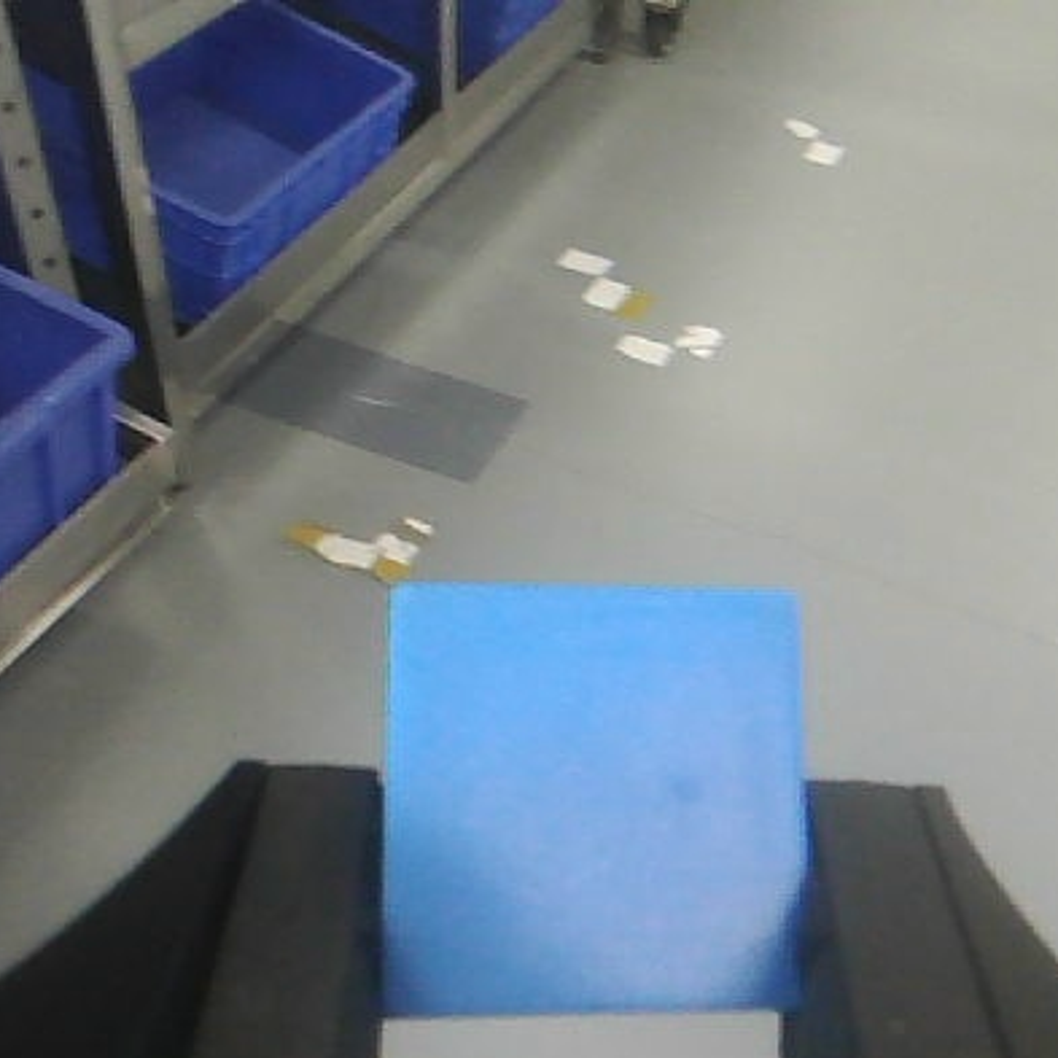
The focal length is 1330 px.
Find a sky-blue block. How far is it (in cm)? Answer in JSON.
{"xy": [596, 841], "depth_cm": 12.5}
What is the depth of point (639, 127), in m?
2.264
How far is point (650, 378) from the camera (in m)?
1.770
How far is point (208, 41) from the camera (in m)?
1.755
